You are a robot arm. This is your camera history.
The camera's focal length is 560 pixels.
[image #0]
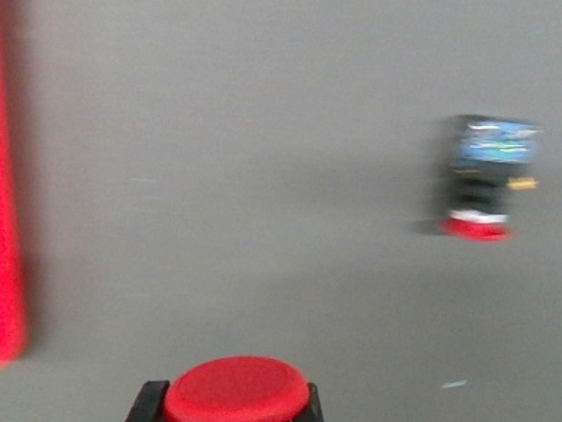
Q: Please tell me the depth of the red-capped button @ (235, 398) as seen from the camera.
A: Roughly 137 mm.
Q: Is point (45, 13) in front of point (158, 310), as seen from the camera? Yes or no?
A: Yes.
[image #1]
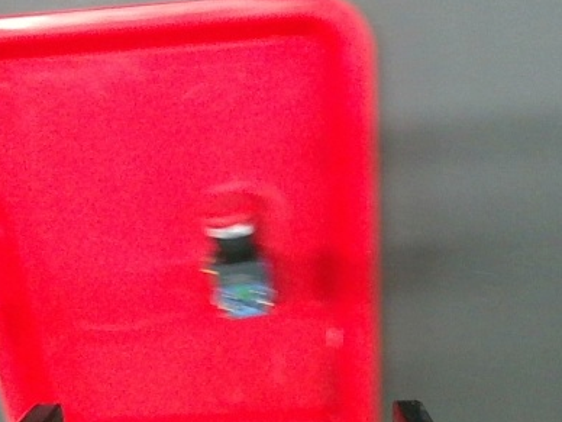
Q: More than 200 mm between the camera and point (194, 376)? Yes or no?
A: Yes.
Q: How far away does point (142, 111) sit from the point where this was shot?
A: Roughly 353 mm.
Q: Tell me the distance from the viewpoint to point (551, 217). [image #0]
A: Roughly 393 mm.
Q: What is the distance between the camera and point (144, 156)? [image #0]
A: Roughly 368 mm.
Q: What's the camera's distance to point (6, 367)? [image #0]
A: Roughly 417 mm.
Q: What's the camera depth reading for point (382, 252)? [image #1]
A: Roughly 386 mm.
